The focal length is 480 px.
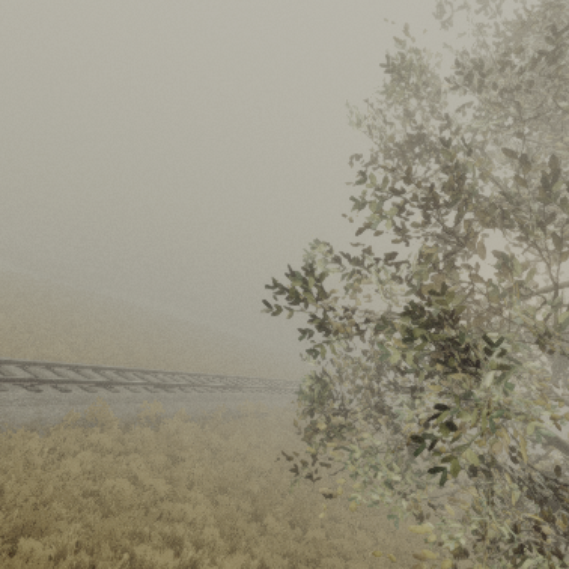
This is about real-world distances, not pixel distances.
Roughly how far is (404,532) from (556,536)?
8.73 meters

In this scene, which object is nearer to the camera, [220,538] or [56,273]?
[220,538]

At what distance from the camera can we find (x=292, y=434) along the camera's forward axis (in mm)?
21738

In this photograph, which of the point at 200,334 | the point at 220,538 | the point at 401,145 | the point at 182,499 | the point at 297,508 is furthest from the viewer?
the point at 200,334

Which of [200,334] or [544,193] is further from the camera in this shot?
[200,334]

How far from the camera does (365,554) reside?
13.3 meters

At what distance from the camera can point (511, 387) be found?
15.8 ft

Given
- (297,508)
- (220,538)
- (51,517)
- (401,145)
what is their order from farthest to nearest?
(297,508) > (220,538) > (51,517) > (401,145)

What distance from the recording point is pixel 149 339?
113 feet

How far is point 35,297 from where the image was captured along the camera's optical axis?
111 feet

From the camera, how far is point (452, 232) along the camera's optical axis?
21.9ft

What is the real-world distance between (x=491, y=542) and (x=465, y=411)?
3.28 metres

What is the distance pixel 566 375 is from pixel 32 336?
2158 centimetres

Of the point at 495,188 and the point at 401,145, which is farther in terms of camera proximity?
the point at 495,188

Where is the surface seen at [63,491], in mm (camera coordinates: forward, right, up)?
(10337, -4186, -3840)

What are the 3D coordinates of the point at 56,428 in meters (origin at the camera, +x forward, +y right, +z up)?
(13.32, -5.69, -3.46)

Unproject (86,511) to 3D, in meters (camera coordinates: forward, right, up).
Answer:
(10.20, -3.69, -4.14)
